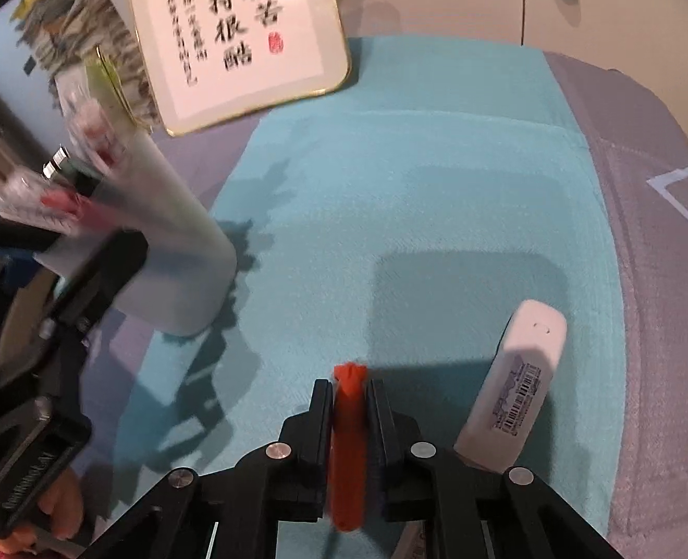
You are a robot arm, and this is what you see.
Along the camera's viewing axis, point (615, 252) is 127 mm out.
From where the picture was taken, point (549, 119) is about 182 mm away.
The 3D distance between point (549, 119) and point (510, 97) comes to 37 mm.
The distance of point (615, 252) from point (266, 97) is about 283 mm.
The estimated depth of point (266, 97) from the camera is 245 mm.
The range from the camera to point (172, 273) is 132 mm.
